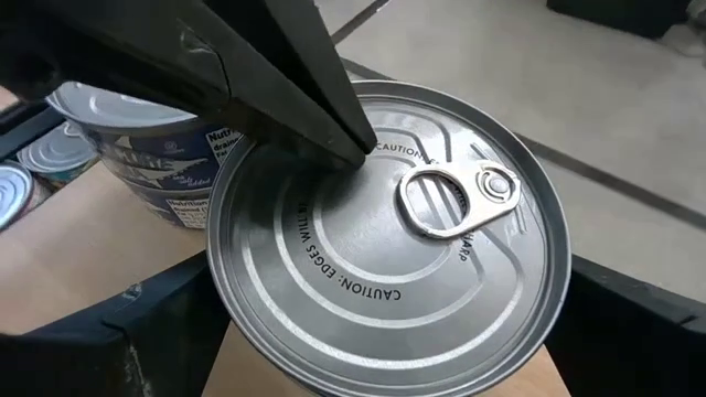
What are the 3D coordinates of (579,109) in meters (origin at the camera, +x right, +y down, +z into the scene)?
(0.933, -0.358, 1.458)

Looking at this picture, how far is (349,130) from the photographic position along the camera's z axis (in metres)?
0.089

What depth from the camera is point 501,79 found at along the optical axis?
1.549 metres

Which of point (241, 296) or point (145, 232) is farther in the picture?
point (145, 232)

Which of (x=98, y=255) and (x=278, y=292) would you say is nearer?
(x=278, y=292)

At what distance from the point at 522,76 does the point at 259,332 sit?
175.4cm

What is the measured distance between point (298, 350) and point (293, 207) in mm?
33

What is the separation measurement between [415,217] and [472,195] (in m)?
0.016

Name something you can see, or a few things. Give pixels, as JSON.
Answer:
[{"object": "blue-labelled tin", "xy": [145, 154]}]

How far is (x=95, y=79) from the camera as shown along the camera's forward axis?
6.1cm

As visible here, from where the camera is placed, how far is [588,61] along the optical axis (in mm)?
1609

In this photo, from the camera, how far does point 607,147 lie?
1365 mm

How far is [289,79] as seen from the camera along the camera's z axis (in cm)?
7.5

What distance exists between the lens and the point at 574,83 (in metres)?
1.534

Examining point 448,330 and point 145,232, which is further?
point 145,232

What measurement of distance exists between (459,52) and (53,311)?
5.625 feet

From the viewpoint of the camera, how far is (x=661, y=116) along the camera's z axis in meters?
1.446

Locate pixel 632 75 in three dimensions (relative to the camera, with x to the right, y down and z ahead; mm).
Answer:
(1234, -535, 1562)
